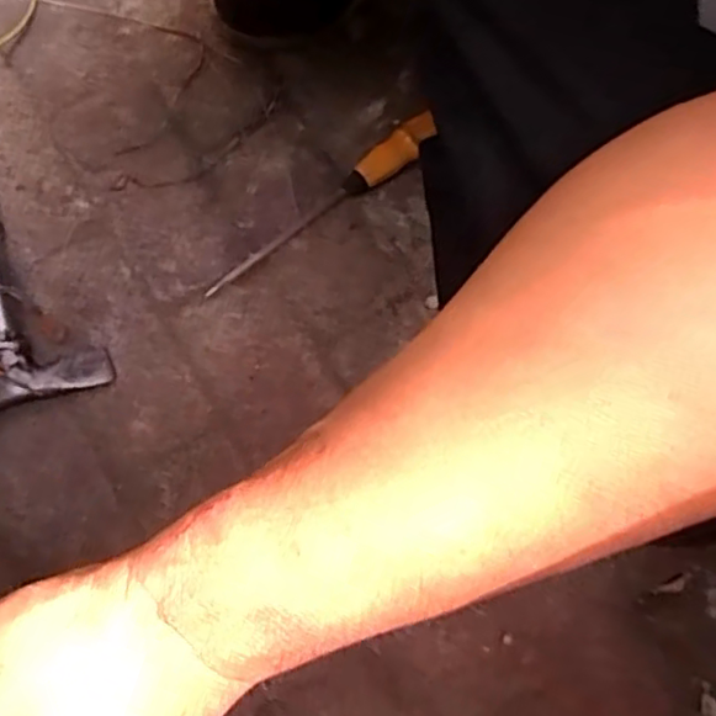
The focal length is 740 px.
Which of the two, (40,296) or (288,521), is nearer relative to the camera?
(288,521)

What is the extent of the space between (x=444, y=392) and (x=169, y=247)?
46.5cm

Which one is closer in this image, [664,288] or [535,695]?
[664,288]

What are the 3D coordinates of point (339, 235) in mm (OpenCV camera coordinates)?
(-19, -109, 640)

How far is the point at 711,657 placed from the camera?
66.6cm

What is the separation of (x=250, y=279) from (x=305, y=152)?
0.413 feet

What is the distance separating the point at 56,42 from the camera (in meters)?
0.621

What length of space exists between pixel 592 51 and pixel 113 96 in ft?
1.575

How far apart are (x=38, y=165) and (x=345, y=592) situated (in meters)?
0.550

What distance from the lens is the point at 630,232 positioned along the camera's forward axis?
197 mm

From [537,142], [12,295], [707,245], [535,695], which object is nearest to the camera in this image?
[707,245]

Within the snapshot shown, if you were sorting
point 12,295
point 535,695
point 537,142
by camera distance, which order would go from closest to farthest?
1. point 537,142
2. point 12,295
3. point 535,695

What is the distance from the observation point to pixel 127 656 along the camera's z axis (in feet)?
0.640

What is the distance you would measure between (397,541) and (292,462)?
37mm

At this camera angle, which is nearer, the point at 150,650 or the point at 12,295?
the point at 150,650

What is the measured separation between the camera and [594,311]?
0.195 m

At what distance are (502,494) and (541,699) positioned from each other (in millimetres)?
520

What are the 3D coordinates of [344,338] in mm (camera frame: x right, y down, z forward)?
(-15, -20, 628)

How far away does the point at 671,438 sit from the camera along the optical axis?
0.193 m

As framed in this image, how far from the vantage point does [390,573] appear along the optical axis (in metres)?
0.195

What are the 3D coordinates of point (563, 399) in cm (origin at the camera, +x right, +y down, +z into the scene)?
(4.9, 0.9, 19.3)

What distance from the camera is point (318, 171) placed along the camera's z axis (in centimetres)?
64.1

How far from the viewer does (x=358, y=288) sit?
64.0 cm
